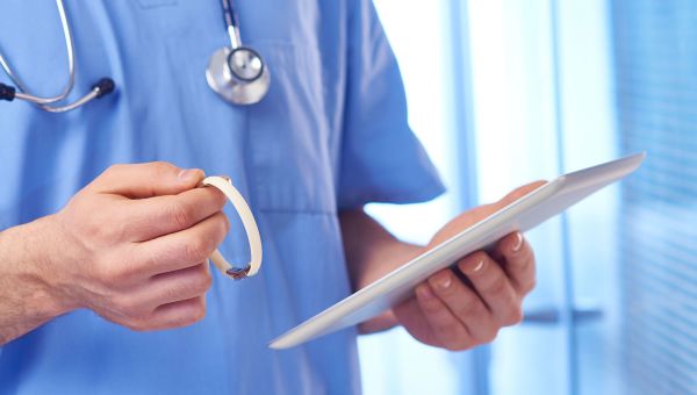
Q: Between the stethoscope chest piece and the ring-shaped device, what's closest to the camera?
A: The nearer one is the ring-shaped device.
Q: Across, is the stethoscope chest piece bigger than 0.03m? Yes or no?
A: yes
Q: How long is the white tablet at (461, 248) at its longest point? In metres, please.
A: Around 0.253m, longest side.
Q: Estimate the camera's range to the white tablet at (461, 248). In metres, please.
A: Close to 0.732m.
